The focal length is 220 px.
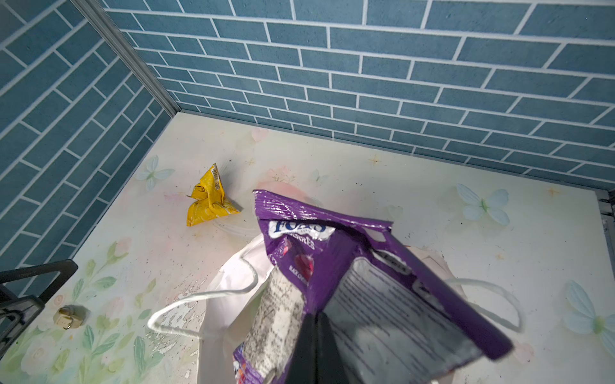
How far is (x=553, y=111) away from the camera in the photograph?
378 millimetres

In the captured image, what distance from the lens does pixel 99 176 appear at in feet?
1.95

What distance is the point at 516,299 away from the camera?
1.295ft

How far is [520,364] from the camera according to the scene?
0.36 m

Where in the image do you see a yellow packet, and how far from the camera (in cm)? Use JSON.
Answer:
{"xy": [207, 199], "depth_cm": 49.7}

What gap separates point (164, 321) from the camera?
0.45 m

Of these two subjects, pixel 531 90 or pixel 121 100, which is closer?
pixel 531 90

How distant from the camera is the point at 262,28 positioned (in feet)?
1.39

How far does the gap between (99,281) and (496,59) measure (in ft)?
2.91

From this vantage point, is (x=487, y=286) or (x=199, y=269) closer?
(x=487, y=286)

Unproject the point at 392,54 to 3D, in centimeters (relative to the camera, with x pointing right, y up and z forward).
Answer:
(14.4, 24.6, 38.8)

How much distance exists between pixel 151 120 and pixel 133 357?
2.018ft

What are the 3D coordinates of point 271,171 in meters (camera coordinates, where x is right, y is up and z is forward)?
(-0.108, 0.072, 0.568)

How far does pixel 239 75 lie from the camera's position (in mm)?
538

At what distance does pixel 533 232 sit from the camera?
43.9cm

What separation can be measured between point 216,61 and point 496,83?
0.58m

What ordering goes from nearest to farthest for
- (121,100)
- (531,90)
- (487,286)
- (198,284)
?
(531,90)
(487,286)
(198,284)
(121,100)

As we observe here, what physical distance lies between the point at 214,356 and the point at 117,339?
1.318 feet
